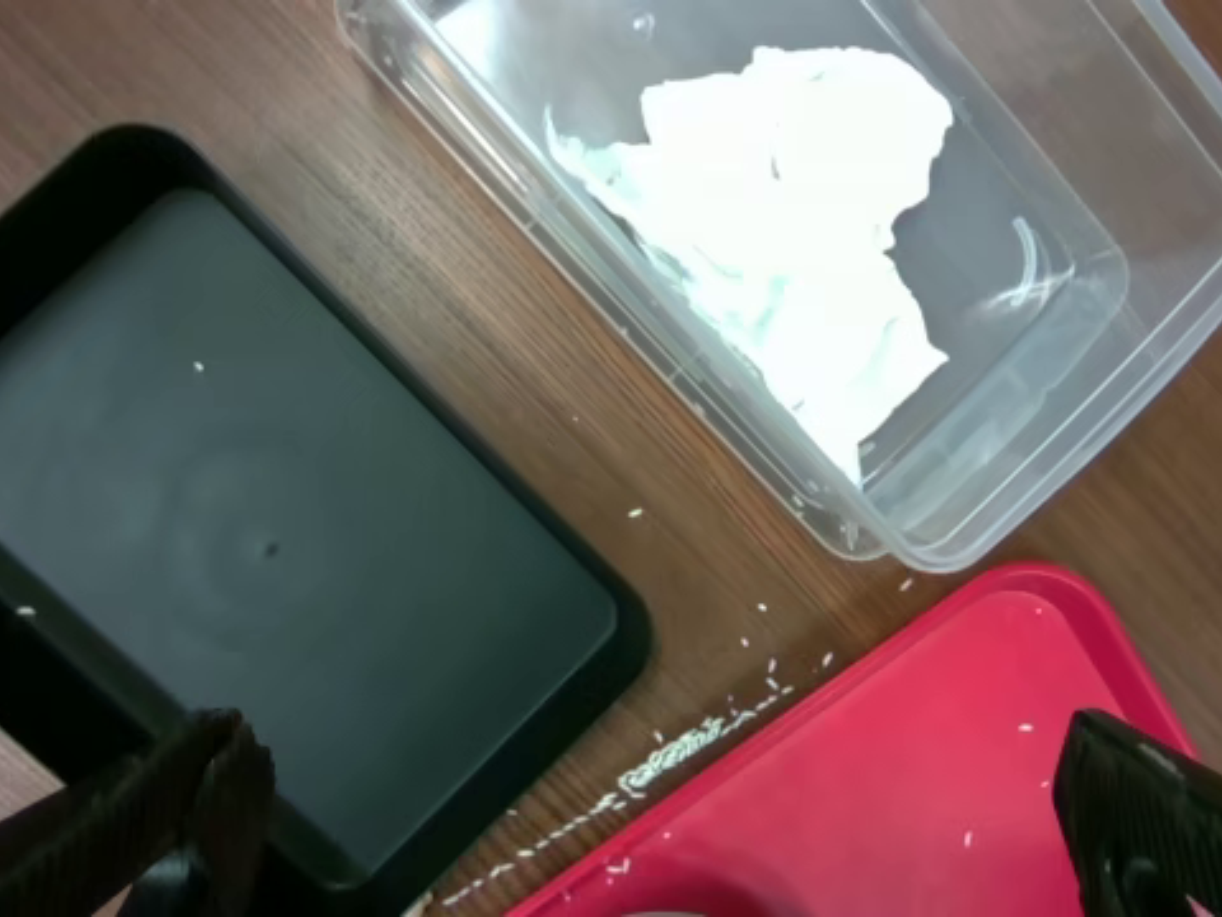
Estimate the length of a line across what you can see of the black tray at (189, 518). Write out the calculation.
Physical span: about 19.6 cm
Edges: (18, 738), (396, 363)
Span in pixels = sqrt((396 - 18)^2 + (738 - 363)^2) = 532 px
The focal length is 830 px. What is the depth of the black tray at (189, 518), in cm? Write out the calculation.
Distance from the camera = focal length * physical span / span in pixels = 830 * 19.6 / 532 = 30.6 cm
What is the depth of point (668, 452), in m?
0.35
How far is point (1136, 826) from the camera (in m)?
0.08
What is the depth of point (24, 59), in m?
0.31
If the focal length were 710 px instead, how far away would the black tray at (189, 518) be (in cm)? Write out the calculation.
Distance from the camera = focal length * physical span / span in pixels = 710 * 19.6 / 532 = 26.2 cm
